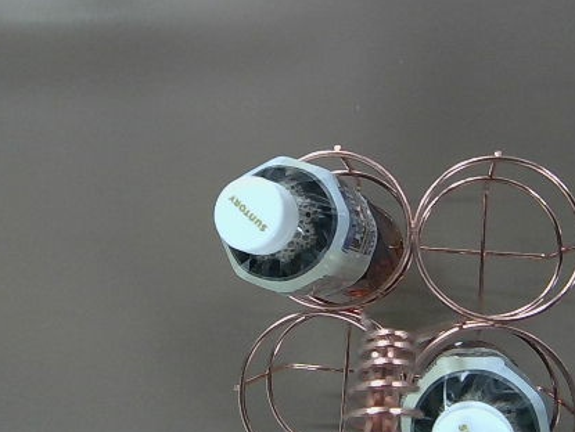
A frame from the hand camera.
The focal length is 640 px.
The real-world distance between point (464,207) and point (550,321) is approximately 10.7cm.
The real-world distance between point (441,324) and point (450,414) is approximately 23.2cm.
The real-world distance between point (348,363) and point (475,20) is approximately 28.6cm.
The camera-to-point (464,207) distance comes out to 49.2cm.
